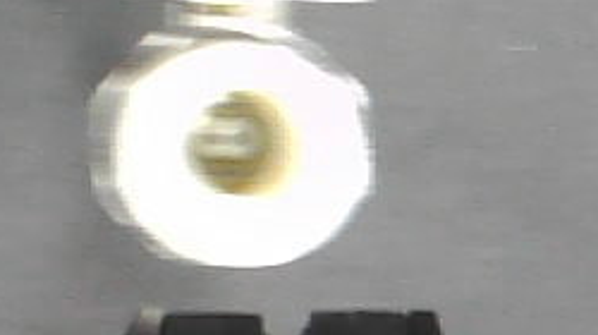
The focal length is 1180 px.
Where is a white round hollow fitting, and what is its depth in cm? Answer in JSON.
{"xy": [230, 137], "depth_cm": 20.5}
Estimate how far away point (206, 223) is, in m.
0.190
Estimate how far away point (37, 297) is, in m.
0.269
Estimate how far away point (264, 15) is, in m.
0.224
